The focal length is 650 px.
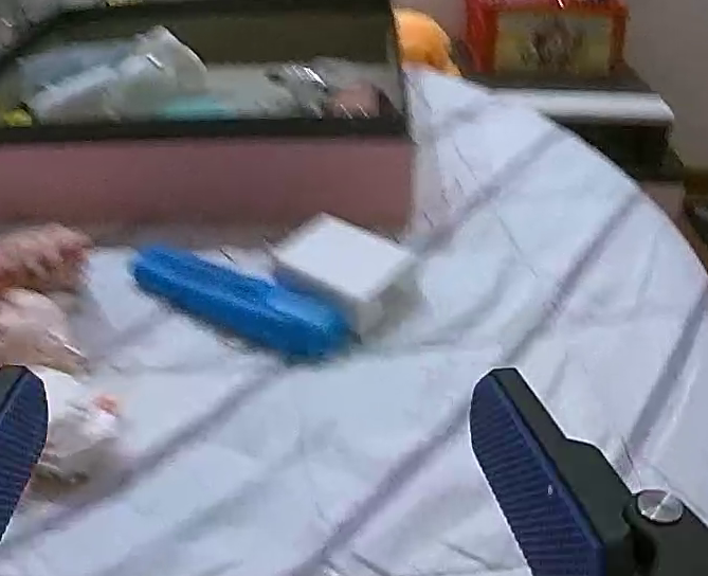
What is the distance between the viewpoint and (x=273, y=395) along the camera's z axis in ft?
0.77

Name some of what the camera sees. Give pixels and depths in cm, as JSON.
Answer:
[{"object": "blue case", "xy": [237, 303], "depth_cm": 25.4}, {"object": "red box", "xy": [544, 25], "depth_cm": 117.8}, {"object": "pink plush toy", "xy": [15, 319], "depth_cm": 21.8}, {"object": "pink storage box", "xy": [163, 168], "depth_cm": 30.0}, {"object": "white box", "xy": [348, 271], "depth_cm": 25.6}]

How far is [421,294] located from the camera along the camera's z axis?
273 mm

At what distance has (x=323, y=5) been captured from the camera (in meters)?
0.46

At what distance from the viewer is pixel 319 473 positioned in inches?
8.09

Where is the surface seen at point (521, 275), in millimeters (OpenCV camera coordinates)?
(73, -4, 280)

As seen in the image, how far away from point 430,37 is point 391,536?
1.09 m

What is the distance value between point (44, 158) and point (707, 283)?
0.33 metres

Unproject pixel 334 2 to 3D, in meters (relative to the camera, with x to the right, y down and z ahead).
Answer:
(-0.010, -0.215, 0.461)

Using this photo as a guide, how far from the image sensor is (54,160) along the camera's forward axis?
0.976ft

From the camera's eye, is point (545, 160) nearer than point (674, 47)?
Yes

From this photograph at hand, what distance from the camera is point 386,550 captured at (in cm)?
18.3

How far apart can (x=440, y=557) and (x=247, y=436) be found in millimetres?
78

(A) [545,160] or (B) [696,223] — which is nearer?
(A) [545,160]

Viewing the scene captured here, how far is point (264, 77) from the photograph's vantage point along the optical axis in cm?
44.5

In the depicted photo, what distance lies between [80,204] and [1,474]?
0.25 meters

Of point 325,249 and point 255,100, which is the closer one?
point 325,249

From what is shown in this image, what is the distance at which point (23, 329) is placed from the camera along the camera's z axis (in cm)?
21.6
